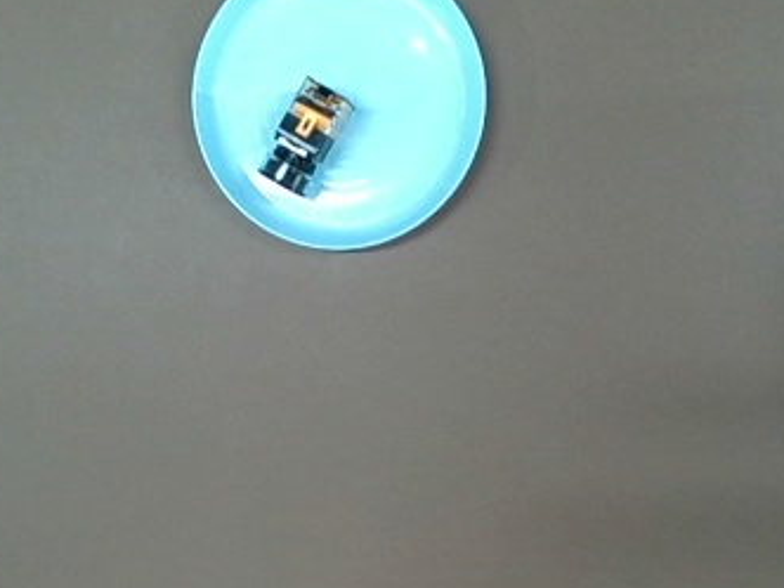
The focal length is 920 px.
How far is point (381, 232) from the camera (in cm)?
58.3
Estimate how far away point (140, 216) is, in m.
0.605
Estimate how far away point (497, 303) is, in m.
0.598
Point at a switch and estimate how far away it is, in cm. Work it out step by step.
Location: (305, 131)
Edges: (276, 184), (332, 91)
Size in pixels = √((332 - 276)² + (184 - 91)²) = 109 px
Actual size ≈ 6.6 cm
Depth = focal length × actual size / size in pixels = 920 × 6.6 / 109 = 55.7 cm
